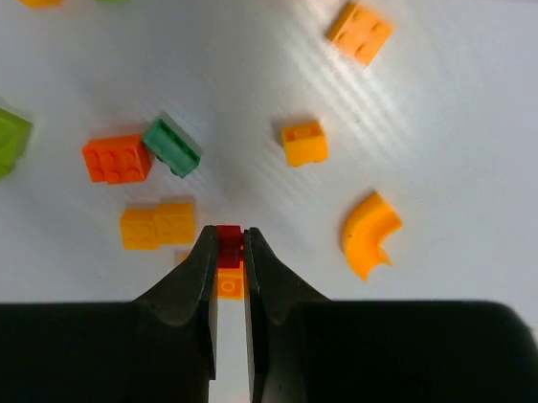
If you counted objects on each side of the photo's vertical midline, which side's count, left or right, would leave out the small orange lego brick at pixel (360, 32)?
left
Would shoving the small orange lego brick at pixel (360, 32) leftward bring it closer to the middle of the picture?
yes
